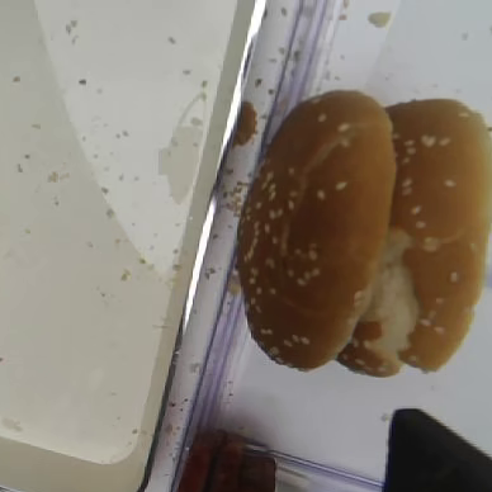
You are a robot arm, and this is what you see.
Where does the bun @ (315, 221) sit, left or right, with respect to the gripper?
right

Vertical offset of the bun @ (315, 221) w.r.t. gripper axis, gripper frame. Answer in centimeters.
up 3.0 centimetres

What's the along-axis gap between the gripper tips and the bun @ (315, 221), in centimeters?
5.9 centimetres

